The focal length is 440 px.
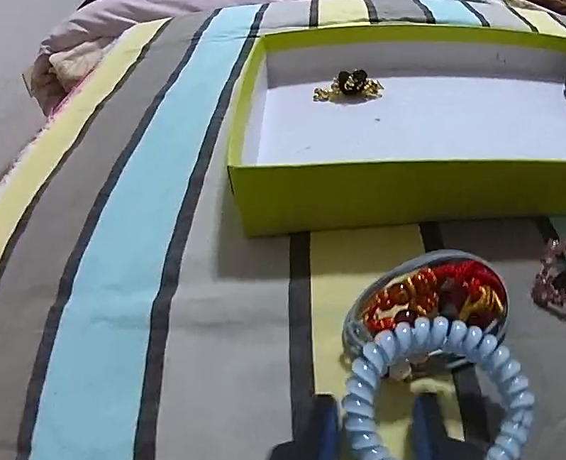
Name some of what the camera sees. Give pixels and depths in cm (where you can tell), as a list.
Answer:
- blue coil tie (436, 396)
- gold-and-black brooch (349, 86): 23.8 cm
- striped cloth (110, 261): 18.0 cm
- lime-walled tray (493, 201): 15.8 cm

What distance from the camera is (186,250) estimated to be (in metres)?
0.18

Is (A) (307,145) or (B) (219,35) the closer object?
(A) (307,145)

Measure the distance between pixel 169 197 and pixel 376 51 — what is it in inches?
6.30

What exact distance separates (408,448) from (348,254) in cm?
7.7

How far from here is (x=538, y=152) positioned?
19.4 centimetres

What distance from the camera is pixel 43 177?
243 millimetres

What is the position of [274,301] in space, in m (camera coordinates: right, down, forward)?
(-0.003, 0.025, 0.153)

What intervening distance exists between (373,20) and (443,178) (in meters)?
0.26

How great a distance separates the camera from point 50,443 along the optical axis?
0.407 feet

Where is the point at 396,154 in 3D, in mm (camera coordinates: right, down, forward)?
(53, -37, 201)

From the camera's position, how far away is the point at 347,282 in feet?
0.51

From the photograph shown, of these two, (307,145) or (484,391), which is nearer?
(484,391)

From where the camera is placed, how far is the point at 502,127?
21.2 cm

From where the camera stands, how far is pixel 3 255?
0.648 feet

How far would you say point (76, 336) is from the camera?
0.15m

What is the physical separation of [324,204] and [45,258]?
13.6 cm

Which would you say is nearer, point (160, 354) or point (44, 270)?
point (160, 354)
